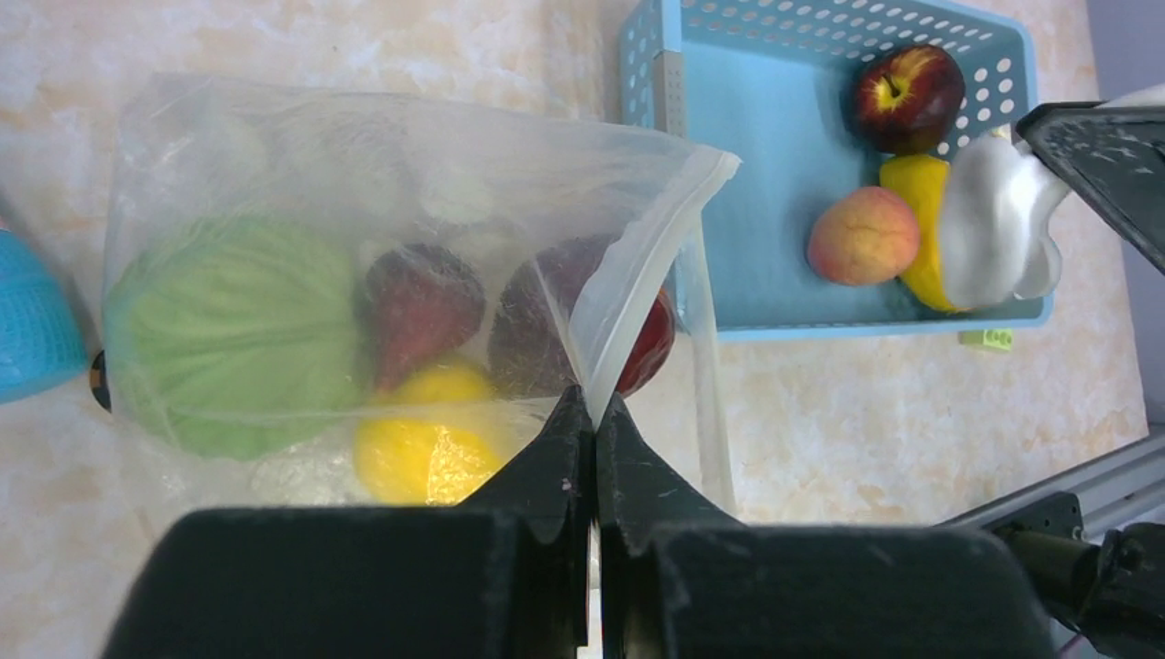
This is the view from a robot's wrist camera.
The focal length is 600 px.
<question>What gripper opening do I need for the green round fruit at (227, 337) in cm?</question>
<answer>10.6</answer>
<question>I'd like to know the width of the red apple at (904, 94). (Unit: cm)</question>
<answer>7.1</answer>
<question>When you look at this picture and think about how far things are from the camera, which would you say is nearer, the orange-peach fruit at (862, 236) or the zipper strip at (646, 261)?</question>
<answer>zipper strip</answer>
